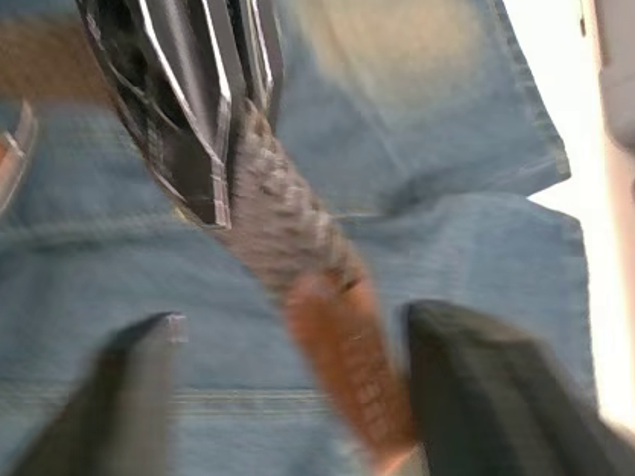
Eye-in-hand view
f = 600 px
Question: The spot at pixel column 532, row 412 is how far from the camera?
1) 0.16m
2) 0.11m
3) 0.07m
Answer: 3

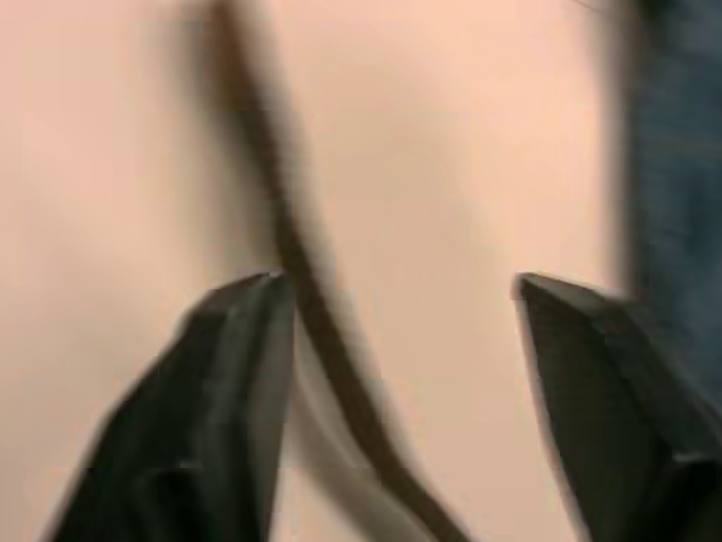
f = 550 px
Question: The spot at pixel column 644, row 355 is how far from the camera?
1) 0.06m
2) 0.05m
Answer: 1

